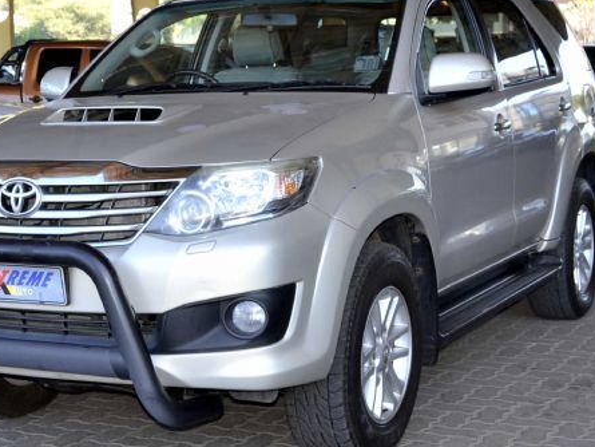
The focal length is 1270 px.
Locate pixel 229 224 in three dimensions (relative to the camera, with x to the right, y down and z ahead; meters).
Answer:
(-0.23, 0.00, 4.31)

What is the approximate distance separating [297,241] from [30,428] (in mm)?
1814

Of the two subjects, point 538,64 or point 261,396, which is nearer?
point 261,396

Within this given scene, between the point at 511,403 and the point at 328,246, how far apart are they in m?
1.78

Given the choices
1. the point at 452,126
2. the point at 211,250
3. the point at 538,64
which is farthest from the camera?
the point at 538,64

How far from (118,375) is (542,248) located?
129 inches

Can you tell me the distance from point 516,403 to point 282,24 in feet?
6.57

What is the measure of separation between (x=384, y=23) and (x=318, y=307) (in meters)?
1.72

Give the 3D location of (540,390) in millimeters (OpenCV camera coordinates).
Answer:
(1132, 775, 6015)

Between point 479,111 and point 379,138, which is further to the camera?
point 479,111

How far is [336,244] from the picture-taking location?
4436 millimetres

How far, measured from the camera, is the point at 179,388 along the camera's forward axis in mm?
4511

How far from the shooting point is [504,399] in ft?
19.2

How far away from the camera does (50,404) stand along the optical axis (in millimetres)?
5790

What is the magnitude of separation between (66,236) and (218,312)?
1.97 ft

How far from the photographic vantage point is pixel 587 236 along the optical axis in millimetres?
7611

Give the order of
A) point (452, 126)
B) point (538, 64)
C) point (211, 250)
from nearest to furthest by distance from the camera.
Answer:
point (211, 250)
point (452, 126)
point (538, 64)

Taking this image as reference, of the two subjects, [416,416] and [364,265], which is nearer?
[364,265]

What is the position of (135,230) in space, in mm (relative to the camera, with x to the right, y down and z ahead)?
(-552, 25, 4328)

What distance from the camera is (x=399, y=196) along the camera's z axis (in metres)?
4.88

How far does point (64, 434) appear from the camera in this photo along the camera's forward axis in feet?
17.6

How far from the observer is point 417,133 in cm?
523

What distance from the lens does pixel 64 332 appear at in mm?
4422
